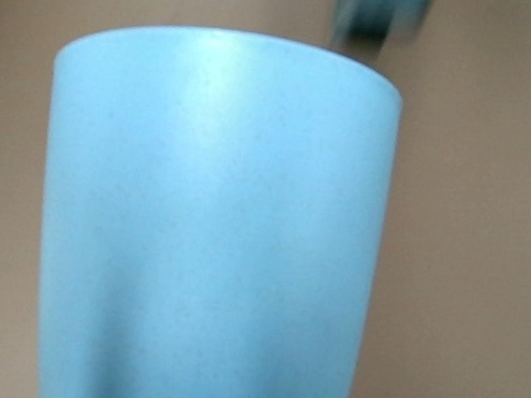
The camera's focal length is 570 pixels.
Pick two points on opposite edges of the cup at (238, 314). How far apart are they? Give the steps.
Real size: about 7.0 cm
Opposite edges: (40, 297), (364, 326)
Apparent size = sqrt((364 - 40)^2 + (326 - 297)^2) = 325 px
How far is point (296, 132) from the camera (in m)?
0.10
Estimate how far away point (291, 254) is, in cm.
10.9
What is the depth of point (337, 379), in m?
0.12
